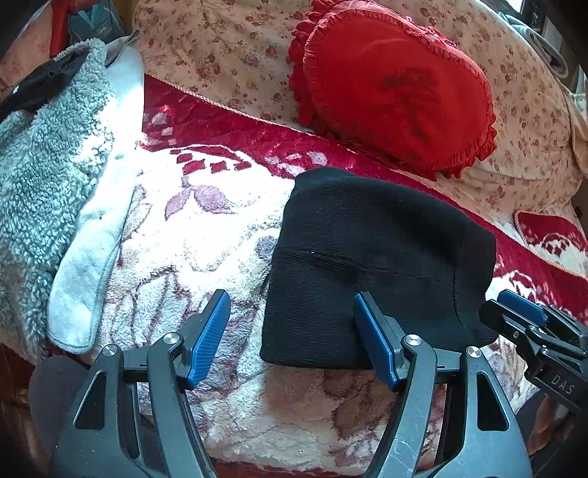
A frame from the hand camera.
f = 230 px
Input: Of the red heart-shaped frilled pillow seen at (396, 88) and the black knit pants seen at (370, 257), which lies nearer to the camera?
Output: The black knit pants is the nearer one.
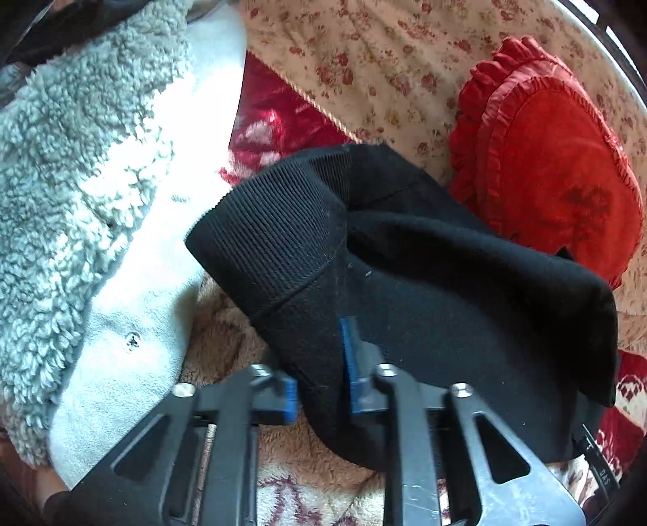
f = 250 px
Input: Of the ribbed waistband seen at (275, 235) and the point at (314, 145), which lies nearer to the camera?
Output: The ribbed waistband seen at (275, 235) is the nearer one.
